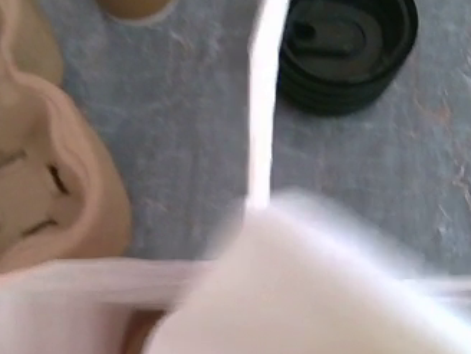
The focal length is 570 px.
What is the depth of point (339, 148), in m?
0.384
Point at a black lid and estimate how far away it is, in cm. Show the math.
Pixel: (353, 20)
Endpoints: (286, 22), (408, 53)
Span in the image = √((408 − 286)² + (53 − 22)²) = 126 px
Real span ≈ 7.6 cm
Distance = focal length × real span / span in the image = 570 × 7.6 / 126 = 34.4 cm
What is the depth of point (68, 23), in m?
0.415
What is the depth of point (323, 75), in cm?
34.0
